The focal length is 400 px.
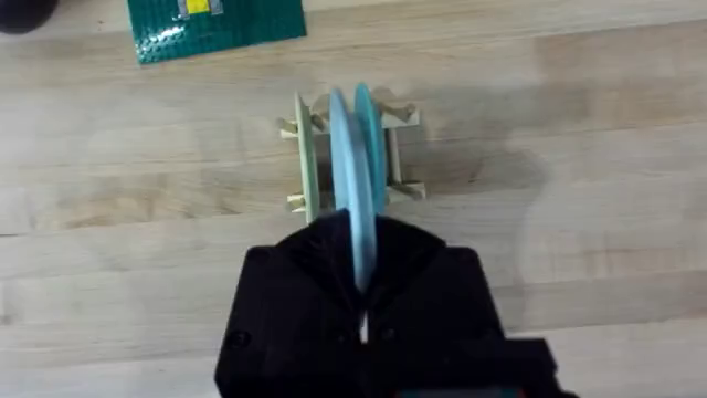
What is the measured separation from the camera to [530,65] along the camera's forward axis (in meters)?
0.372

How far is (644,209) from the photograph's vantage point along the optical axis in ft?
1.236

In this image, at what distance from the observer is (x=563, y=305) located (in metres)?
0.384

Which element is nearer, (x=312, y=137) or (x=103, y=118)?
(x=312, y=137)

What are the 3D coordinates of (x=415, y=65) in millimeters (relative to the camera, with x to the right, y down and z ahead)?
(53, -118, 375)

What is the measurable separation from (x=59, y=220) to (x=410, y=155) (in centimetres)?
34.7

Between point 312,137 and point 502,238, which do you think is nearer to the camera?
point 312,137

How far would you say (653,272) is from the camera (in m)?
0.380

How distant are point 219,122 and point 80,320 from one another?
24.1 centimetres

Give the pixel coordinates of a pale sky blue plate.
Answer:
(354, 182)

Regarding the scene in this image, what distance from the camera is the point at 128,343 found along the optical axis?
15.72 inches

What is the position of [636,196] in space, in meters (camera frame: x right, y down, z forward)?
(0.259, 0.003, 0.376)

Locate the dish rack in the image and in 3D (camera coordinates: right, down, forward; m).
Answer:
(400, 191), at (0.038, -0.001, 0.368)

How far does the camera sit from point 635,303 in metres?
0.382

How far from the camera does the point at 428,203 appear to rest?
0.382 m

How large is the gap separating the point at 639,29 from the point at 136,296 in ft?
1.761

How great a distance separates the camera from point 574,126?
0.374 metres

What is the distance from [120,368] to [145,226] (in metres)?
0.146

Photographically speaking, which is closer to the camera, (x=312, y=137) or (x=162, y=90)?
(x=312, y=137)
